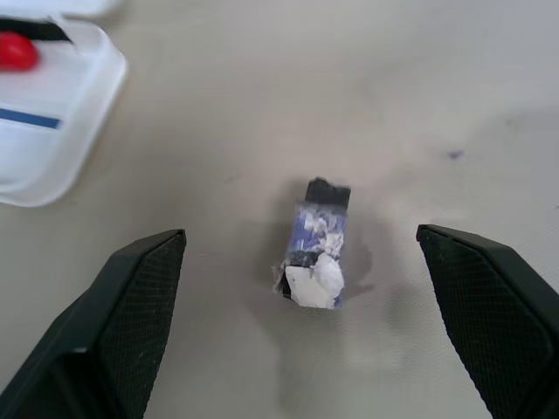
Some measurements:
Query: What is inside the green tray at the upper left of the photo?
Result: The tray is white, not green; it holds something red and something dark.
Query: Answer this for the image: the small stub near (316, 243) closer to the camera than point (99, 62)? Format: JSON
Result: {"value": true}
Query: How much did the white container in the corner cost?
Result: The photo can't tell us what the container cost.
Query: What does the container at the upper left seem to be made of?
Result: It seems to be made of smooth plastic.
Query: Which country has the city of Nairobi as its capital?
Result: Kenya
